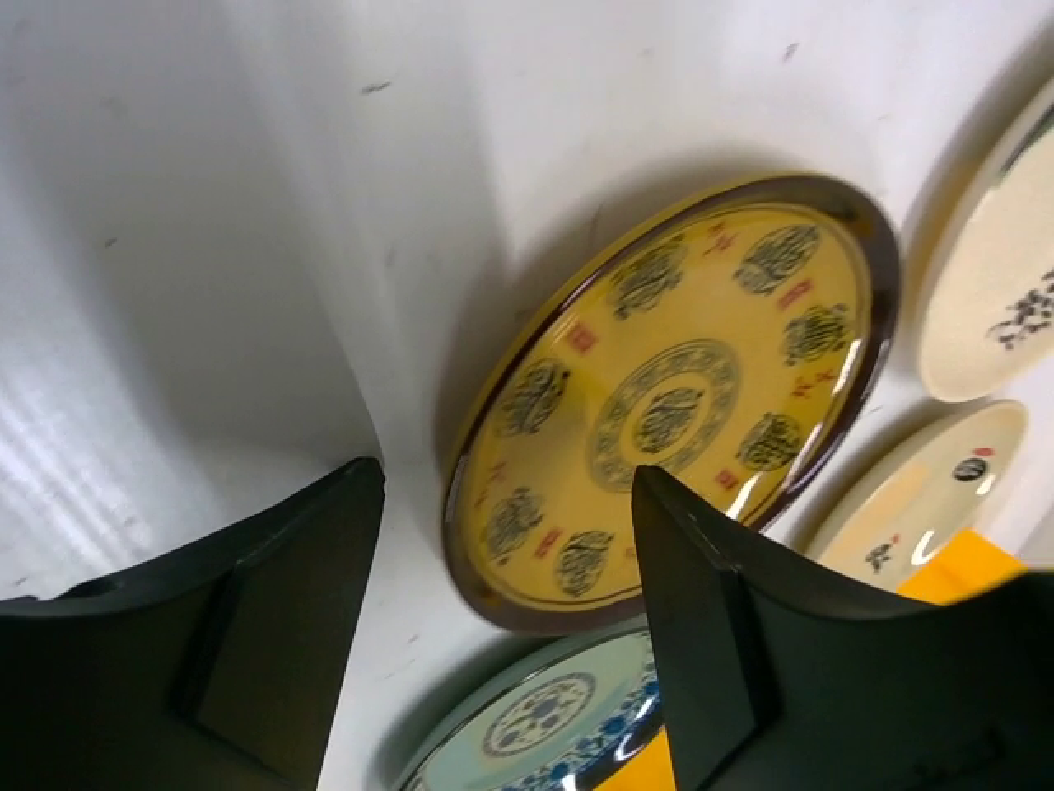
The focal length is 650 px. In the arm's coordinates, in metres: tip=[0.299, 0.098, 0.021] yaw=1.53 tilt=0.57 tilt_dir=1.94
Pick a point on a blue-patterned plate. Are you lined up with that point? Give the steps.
Blue-patterned plate: at (562, 720)
Spot straight below the gripper: (486, 455)
Gap right in the image ≈ 0.035 m
Gap up in the image ≈ -0.184 m
Image right, in the arm's axes = (cos(yaw), sin(yaw)) = (cos(1.53), sin(1.53)) = (0.041, 0.999)
Image up, in the arm's axes = (-sin(yaw), cos(yaw)) = (-0.999, 0.041)
Move = gap right · image right + gap up · image up = 0.035 · (0.041, 0.999) + (-0.184) · (-0.999, 0.041) = (0.185, 0.027) m
Target = tip + move = (0.299, 0.098) + (0.185, 0.027) = (0.484, 0.125) m
Length of the move = √(0.185² + 0.027²) = 0.187 m
Lined up (within 0.02 m)? 0.187 ≥ 0.02, so no
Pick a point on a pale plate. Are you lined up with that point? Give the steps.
Pale plate: at (924, 493)
Spot straight below the gripper: (486, 455)
Gap right in the image ≈ 0.261 m
Gap up in the image ≈ -0.148 m
Image right, in the arm's axes = (cos(yaw), sin(yaw)) = (cos(1.53), sin(1.53)) = (0.041, 0.999)
Image up, in the arm's axes = (-sin(yaw), cos(yaw)) = (-0.999, 0.041)
Move = gap right · image right + gap up · image up = 0.261 · (0.041, 0.999) + (-0.148) · (-0.999, 0.041) = (0.159, 0.255) m
Target = tip + move = (0.299, 0.098) + (0.159, 0.255) = (0.458, 0.353) m
Length of the move = √(0.159² + 0.255²) = 0.301 m
Lined up (within 0.02 m)? 0.301 ≥ 0.02, so no
